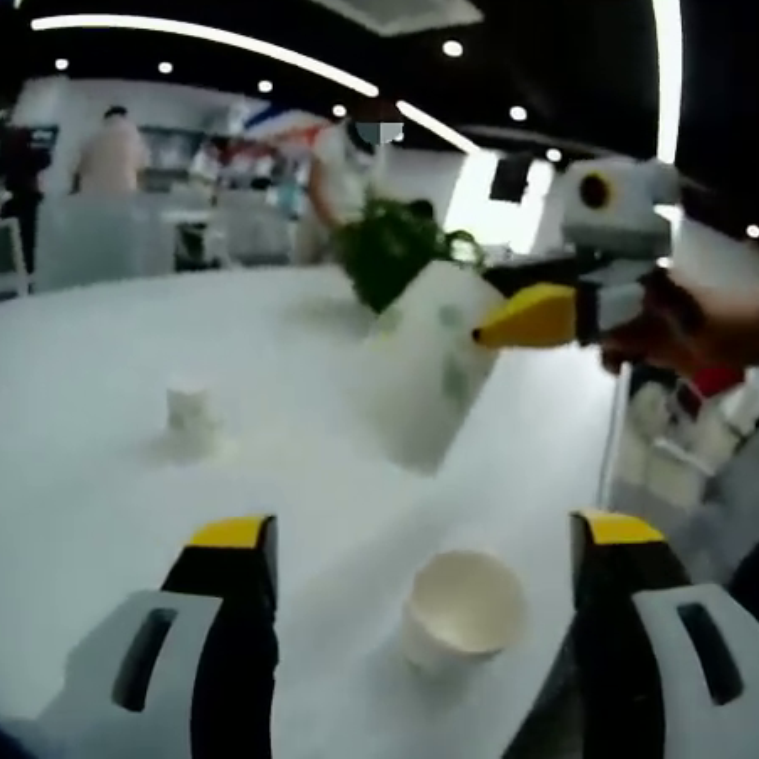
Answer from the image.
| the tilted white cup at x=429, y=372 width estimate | 5.5 centimetres |
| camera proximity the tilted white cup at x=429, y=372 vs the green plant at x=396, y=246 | The tilted white cup |
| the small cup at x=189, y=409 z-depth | 30.5 centimetres |
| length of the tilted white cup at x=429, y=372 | 8.3 centimetres |
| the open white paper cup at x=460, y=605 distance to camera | 17.3 centimetres |
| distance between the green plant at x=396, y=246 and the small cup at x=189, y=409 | 51.1 centimetres |
